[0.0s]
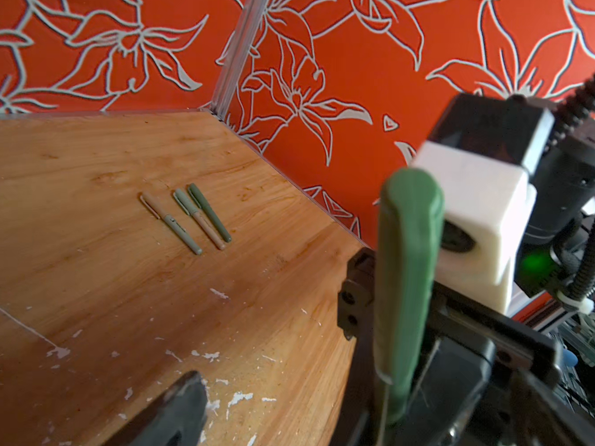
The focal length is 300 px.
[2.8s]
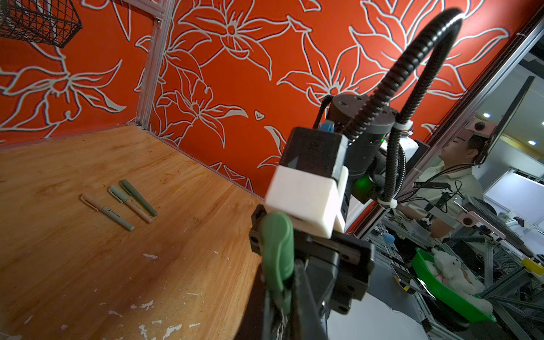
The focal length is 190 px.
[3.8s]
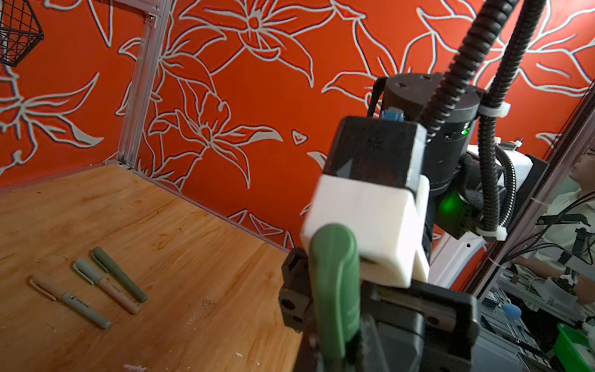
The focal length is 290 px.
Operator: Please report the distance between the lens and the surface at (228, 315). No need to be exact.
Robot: approximately 534 mm
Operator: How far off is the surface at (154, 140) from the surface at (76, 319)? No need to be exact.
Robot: approximately 531 mm
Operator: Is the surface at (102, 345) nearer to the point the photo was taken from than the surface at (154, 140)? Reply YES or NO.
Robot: YES
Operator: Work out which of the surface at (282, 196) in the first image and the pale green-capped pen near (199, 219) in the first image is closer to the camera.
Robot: the pale green-capped pen near (199, 219) in the first image
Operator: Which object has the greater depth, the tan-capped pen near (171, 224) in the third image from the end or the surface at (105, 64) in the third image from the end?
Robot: the surface at (105, 64) in the third image from the end
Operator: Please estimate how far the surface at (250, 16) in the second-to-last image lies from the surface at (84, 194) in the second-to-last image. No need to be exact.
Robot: approximately 650 mm
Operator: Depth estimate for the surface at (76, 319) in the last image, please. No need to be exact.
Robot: approximately 445 mm
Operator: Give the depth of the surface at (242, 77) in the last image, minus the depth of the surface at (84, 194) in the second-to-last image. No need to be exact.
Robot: 327 mm
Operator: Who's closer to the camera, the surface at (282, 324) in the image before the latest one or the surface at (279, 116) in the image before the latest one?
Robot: the surface at (282, 324) in the image before the latest one
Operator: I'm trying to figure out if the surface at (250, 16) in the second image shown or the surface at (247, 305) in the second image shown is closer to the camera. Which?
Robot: the surface at (247, 305) in the second image shown
